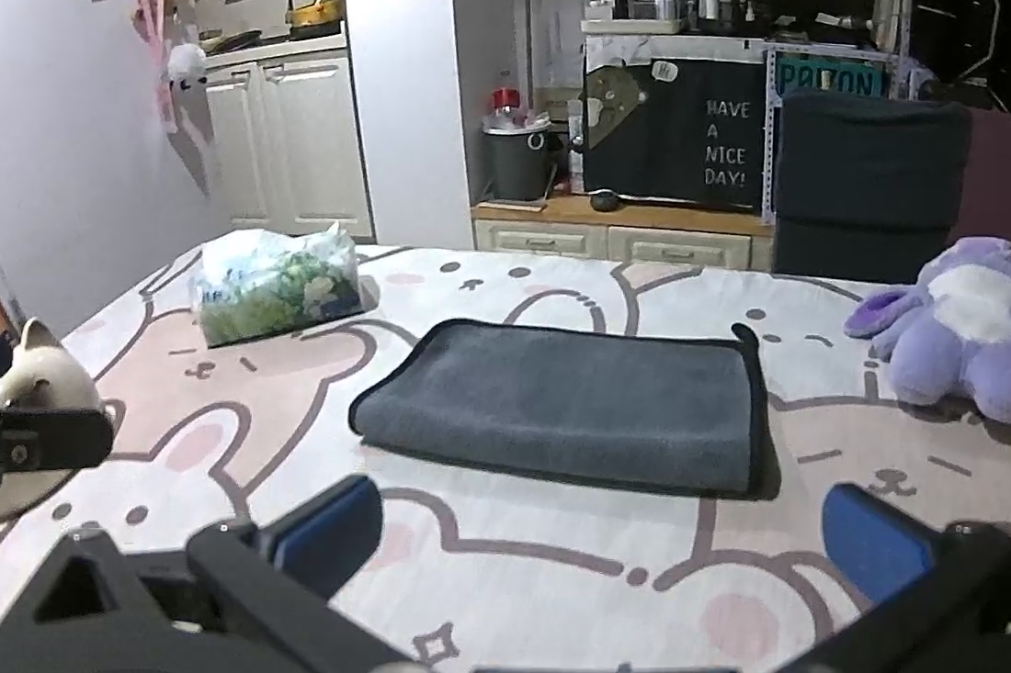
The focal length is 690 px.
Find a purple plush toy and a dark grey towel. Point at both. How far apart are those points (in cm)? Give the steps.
Purple plush toy: pixel (973, 324), depth ≈ 50.3 cm
Dark grey towel: pixel (673, 416), depth ≈ 50.7 cm
Gap in the image plane ≈ 26.0 cm
Depth gap = 50.7 - 50.3 = 0.4 cm
Distance = √(gap in the image plane² + depth gap²) = √(26.0² + 0.4²) = 26.0 cm
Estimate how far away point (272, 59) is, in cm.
232.2
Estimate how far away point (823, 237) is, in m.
1.321
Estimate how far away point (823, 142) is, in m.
1.222
